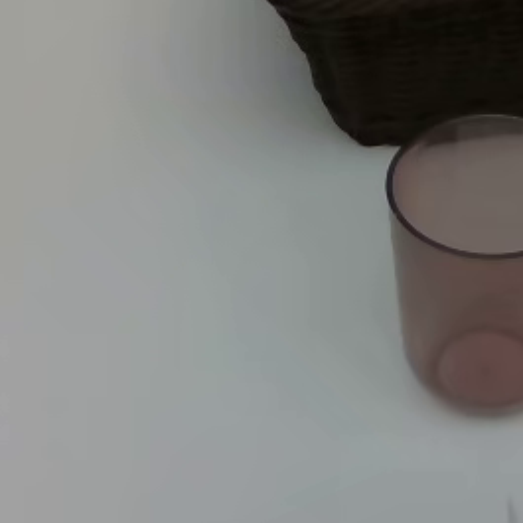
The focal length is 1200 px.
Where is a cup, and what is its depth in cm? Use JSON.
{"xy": [492, 194], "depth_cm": 42.8}
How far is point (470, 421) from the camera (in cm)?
45.6
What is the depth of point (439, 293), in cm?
40.0
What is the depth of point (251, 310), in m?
0.49
